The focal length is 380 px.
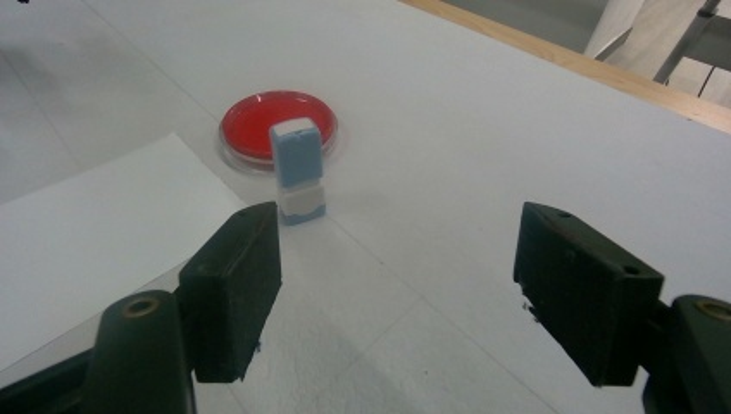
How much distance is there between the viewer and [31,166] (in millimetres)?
237

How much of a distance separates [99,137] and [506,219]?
279mm

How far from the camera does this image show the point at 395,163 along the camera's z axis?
0.842 feet

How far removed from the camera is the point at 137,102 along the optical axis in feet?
0.95

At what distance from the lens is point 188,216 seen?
0.21 metres

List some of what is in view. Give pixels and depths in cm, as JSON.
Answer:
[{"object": "round red-filled shallow dish", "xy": [250, 128], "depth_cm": 25.4}, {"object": "small upright blue-and-white block", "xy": [295, 169], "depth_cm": 18.7}]

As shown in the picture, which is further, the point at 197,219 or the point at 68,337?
the point at 197,219

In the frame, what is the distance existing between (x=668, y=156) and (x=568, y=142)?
2.91 inches

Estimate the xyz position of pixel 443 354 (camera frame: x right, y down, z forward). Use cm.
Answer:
(3.6, 6.7, 16.8)

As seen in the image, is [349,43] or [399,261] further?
[349,43]

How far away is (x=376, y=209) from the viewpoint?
226 mm

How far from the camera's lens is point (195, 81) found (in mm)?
315

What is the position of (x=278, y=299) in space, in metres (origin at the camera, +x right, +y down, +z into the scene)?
(-0.042, 0.045, 0.183)

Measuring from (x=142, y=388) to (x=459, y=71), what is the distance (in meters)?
0.36

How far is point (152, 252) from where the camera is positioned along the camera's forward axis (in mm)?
197

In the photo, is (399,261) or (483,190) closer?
(399,261)

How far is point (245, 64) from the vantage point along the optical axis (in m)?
0.34

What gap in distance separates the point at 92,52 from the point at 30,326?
27.9 cm
